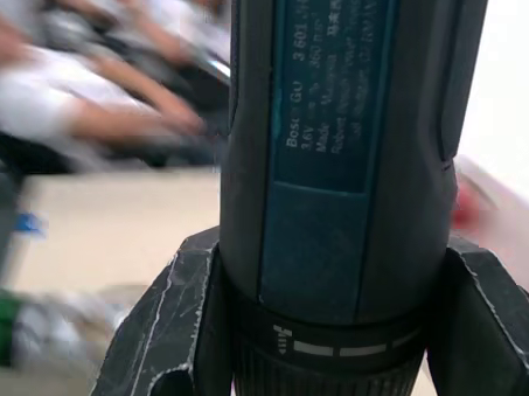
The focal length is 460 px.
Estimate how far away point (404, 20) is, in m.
0.055
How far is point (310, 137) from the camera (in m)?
0.060
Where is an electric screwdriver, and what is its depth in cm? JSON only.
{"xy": [360, 5], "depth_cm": 5.5}
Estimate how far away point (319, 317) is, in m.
0.068
